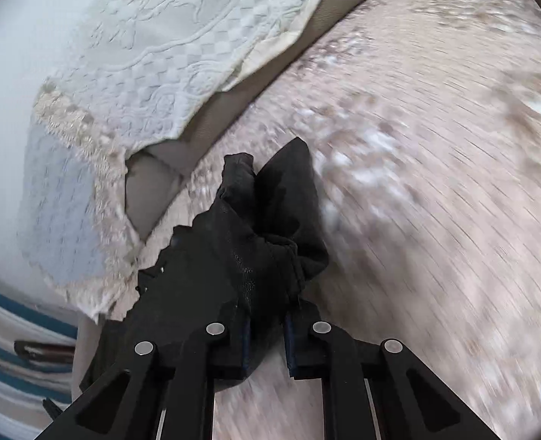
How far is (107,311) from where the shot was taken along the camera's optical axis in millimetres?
644

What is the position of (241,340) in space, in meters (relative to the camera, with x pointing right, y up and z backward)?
(-0.010, -0.043, -0.075)

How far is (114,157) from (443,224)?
22.68 inches

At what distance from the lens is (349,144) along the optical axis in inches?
7.99

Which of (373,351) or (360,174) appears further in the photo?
(360,174)

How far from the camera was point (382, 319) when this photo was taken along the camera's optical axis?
125 mm

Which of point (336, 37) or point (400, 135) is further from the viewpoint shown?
point (336, 37)

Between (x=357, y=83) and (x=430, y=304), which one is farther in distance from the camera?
(x=357, y=83)

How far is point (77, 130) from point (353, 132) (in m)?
0.580

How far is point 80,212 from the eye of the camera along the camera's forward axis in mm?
466

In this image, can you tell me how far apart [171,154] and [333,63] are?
382mm

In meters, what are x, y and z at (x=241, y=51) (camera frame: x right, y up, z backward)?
(-0.049, 0.297, -0.330)

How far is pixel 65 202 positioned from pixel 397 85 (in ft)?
2.432

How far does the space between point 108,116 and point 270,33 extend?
379mm

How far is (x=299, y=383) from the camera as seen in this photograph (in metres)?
0.144

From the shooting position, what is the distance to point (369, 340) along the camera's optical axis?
0.125 meters

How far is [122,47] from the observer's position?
0.992ft

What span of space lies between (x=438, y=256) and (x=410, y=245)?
0.021 metres

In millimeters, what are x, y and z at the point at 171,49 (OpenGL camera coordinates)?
(-183, 320, -320)

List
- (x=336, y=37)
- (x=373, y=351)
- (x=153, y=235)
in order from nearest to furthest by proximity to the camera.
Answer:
(x=373, y=351)
(x=336, y=37)
(x=153, y=235)

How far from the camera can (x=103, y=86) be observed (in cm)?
34.6

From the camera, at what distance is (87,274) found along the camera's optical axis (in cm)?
57.1

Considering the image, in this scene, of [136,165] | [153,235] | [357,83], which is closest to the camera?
[357,83]
